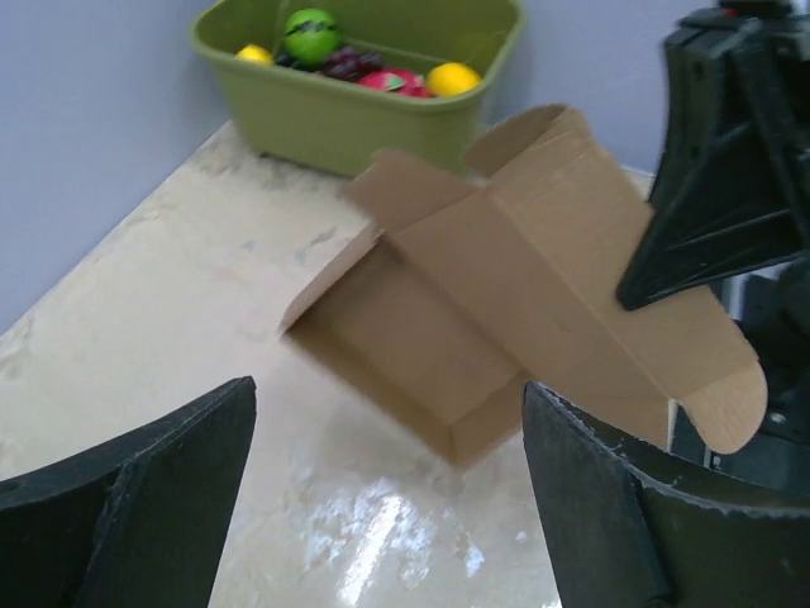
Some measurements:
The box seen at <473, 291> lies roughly 0.15 meters from the fingertips.
